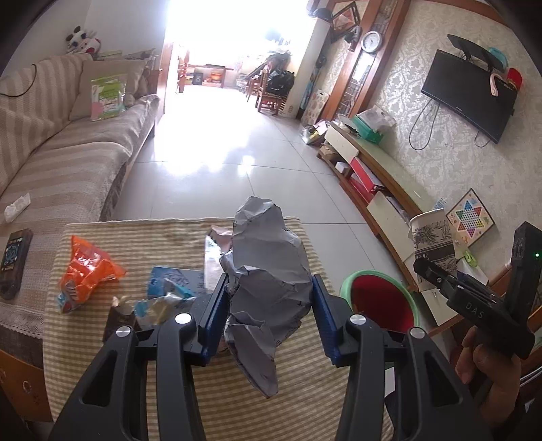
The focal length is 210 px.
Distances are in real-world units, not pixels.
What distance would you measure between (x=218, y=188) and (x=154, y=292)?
3.345 feet

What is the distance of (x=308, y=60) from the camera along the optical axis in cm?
211.1

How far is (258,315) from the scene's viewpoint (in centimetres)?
9.3

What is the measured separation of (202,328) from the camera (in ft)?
0.226

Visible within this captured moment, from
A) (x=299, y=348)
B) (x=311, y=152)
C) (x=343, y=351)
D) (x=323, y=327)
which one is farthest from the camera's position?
(x=311, y=152)

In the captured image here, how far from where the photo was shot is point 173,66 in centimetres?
167.5

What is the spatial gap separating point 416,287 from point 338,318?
4.160 feet

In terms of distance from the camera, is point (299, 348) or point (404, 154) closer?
point (299, 348)

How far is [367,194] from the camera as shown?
141.1 cm

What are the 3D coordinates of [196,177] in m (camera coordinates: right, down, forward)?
(-0.464, -0.315, 1.208)

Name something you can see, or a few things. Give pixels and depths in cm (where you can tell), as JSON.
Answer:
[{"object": "crumpled grey paper wad", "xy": [268, 271], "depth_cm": 9.6}, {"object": "orange wrapper", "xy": [85, 271]}, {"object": "striped table cloth", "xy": [264, 417]}, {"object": "blue packet", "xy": [173, 282], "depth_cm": 24.2}, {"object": "wall-mounted TV", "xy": [467, 92]}, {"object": "striped sofa", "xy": [61, 163]}]

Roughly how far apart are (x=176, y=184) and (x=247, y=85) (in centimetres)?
278.8

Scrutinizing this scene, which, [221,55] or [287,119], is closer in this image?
[287,119]

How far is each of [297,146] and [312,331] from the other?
199.4cm

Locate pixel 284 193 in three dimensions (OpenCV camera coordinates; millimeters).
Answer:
(81, -226, 1342)

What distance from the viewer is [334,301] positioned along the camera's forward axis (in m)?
0.088

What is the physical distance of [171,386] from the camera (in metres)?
0.040

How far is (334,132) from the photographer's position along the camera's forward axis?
164.4 centimetres
